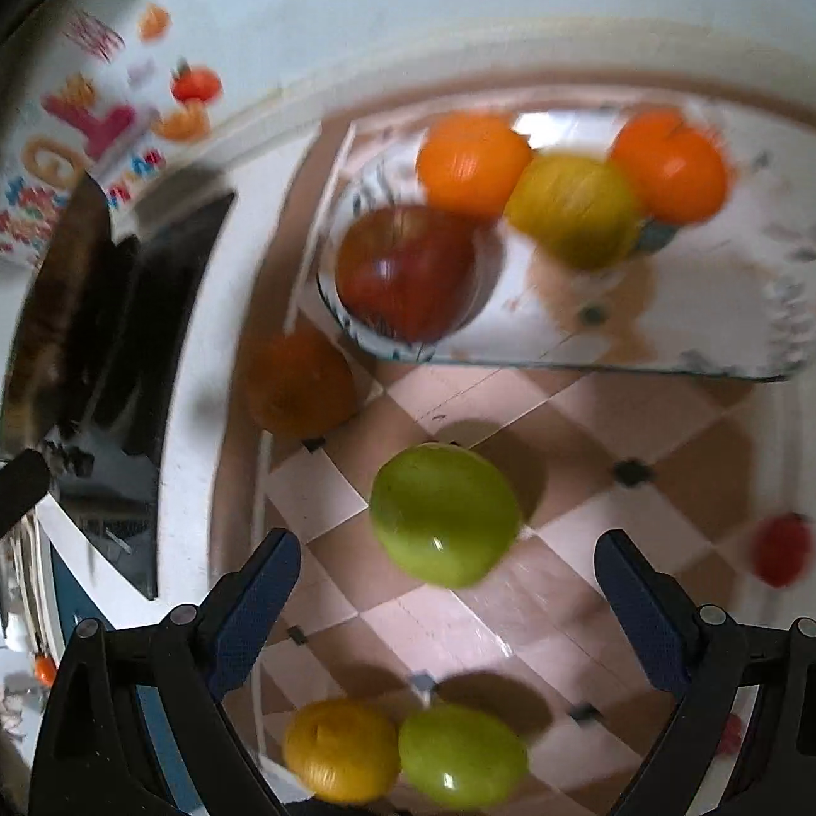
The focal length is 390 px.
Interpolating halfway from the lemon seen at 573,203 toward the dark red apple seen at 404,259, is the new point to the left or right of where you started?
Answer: left
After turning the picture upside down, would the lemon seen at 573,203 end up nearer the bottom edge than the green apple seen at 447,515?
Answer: yes
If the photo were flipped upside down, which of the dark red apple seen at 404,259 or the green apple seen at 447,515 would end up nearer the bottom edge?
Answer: the dark red apple
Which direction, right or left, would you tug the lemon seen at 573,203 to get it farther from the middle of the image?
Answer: right
